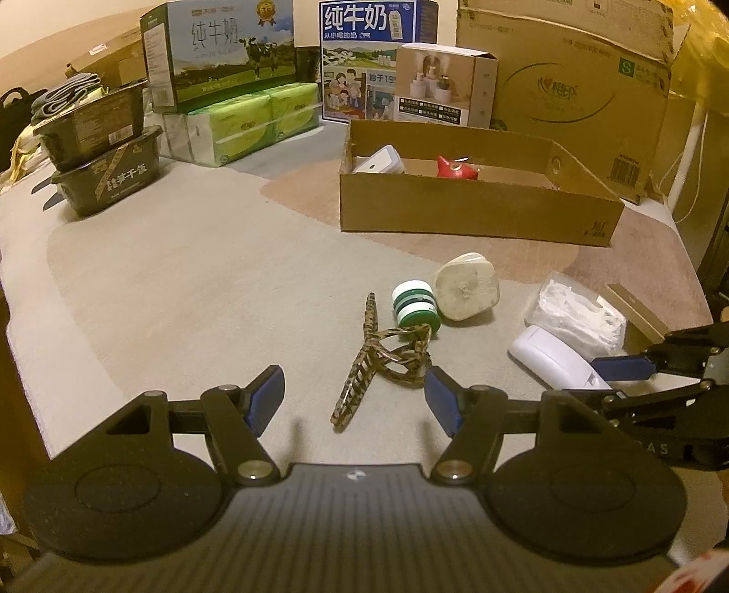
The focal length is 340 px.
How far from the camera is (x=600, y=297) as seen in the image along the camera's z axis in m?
0.24

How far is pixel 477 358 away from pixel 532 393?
4.9 cm

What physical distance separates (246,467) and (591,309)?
27.5 centimetres

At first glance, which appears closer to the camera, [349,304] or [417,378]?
[417,378]

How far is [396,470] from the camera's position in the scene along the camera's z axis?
6.0cm

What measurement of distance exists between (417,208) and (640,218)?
43.0cm

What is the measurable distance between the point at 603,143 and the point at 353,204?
0.48 metres

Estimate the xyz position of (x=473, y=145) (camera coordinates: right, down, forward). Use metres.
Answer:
(0.182, -0.221, 0.472)

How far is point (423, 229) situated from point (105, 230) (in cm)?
40.9

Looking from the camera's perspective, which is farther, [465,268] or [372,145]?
[372,145]

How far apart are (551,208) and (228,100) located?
51.9 cm

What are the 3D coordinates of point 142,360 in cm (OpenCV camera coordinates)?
(-16.3, 5.5, 22.0)

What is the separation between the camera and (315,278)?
29.1 cm

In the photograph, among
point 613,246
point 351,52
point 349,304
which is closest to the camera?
point 349,304

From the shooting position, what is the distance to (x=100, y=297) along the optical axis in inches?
10.58

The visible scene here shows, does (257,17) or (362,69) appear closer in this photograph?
(257,17)

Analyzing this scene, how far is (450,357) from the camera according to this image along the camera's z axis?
23.1cm

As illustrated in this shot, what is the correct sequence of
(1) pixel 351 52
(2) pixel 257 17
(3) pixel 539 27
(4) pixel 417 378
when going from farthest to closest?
(1) pixel 351 52
(2) pixel 257 17
(3) pixel 539 27
(4) pixel 417 378

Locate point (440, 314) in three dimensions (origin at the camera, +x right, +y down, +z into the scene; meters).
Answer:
(0.067, 0.020, 0.261)

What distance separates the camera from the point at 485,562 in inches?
1.41

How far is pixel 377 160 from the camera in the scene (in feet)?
1.24

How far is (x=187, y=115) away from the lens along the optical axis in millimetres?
450

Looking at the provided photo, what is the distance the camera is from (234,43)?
1.463 feet
